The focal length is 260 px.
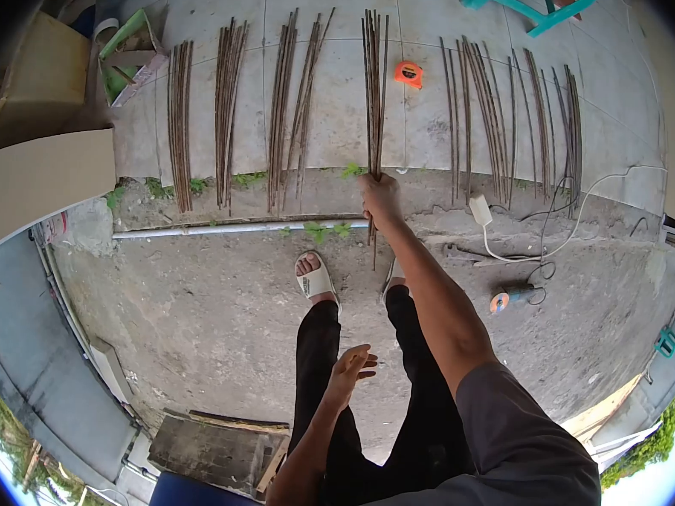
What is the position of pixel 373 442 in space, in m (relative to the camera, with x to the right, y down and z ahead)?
(0.235, 1.272, 1.411)

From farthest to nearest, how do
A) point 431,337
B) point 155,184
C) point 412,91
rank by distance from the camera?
point 155,184, point 412,91, point 431,337

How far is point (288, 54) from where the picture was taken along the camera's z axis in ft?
1.916

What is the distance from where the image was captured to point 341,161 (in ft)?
2.344

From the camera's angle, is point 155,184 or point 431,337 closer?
point 431,337

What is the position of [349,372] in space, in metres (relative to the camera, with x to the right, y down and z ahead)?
(0.024, 0.238, 0.484)

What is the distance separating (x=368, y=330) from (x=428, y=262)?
69.3cm

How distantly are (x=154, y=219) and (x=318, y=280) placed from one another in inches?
26.44

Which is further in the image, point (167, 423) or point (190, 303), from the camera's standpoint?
point (167, 423)

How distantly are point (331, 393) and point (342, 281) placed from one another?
0.508 metres

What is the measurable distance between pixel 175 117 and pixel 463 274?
1173mm

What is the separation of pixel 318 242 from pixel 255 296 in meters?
0.335

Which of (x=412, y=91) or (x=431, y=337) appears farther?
(x=412, y=91)

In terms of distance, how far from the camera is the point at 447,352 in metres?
0.336

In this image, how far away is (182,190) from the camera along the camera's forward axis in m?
0.731

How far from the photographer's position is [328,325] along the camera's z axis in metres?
0.744

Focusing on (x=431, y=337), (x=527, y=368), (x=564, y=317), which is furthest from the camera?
(x=527, y=368)

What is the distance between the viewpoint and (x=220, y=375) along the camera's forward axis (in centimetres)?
115.3

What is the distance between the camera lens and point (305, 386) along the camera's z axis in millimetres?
588

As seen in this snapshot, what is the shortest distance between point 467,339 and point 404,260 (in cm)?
16.4

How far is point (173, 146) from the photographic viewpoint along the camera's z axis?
2.227 ft

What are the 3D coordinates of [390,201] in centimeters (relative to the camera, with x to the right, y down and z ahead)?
(9.3, -9.2, 45.3)

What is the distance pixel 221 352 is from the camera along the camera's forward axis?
3.583 feet
